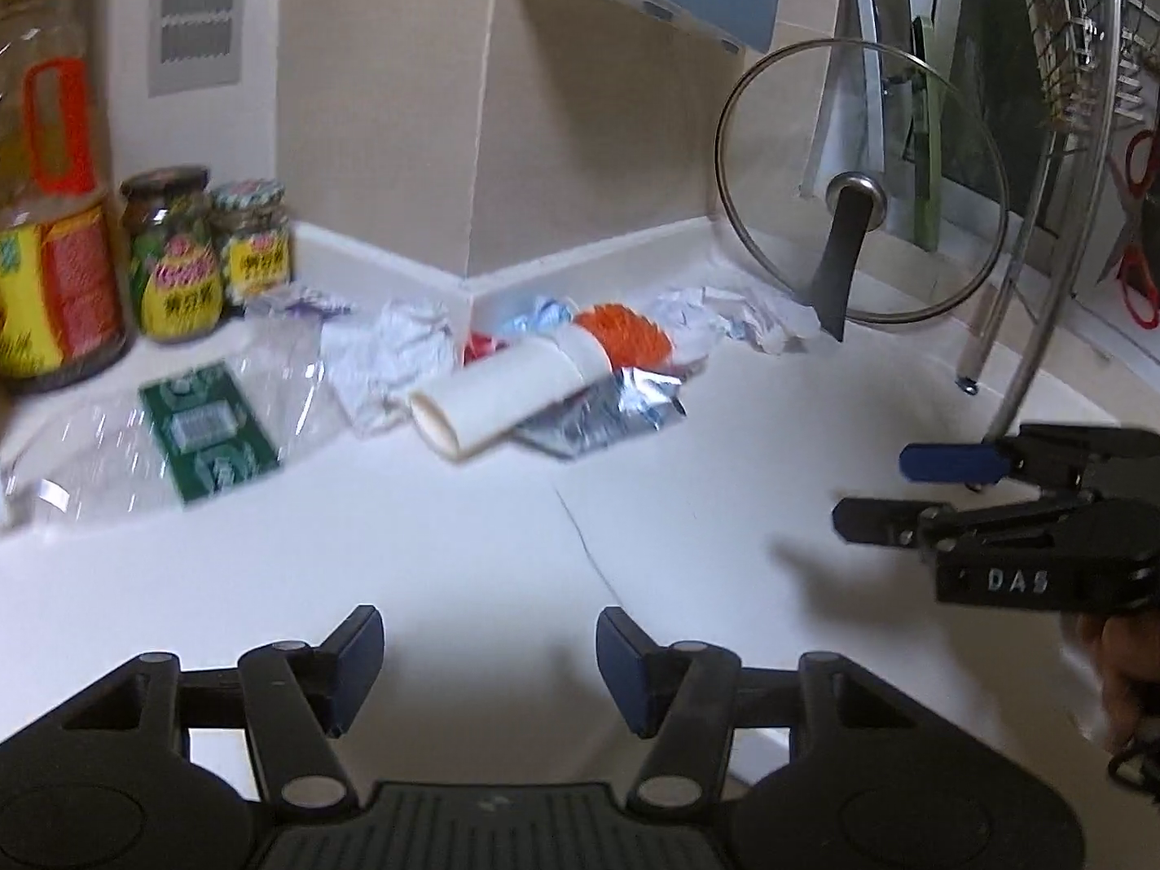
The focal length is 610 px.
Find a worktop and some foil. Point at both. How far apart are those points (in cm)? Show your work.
Worktop: pixel (475, 541), depth ≈ 27.9 cm
Foil: pixel (601, 412), depth ≈ 33.2 cm
Offset across the image ≈ 9.4 cm
Depth offset = 33.2 - 27.9 = 5.3 cm
Total distance = √(offset across the image² + depth offset²) = √(9.4² + 5.3²) = 10.8 cm
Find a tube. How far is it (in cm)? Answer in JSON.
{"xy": [497, 400], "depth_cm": 31.0}
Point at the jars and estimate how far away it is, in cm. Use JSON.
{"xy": [215, 252], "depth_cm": 39.5}
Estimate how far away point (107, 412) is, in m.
0.280
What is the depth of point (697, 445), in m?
0.360
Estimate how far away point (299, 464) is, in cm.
30.6
